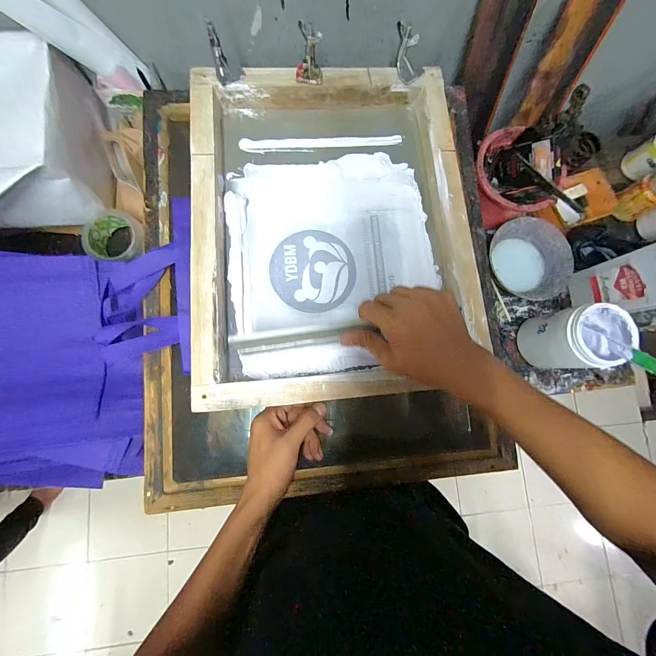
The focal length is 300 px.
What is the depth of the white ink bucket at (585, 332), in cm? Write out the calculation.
Edges: (516, 337), (639, 337)
True size ~ 21.6 cm
Size in pixels = 639 - 516 = 123 px
Depth = focal length * true size / size in pixels = 300 * 21.6 / 123 = 52.7 cm
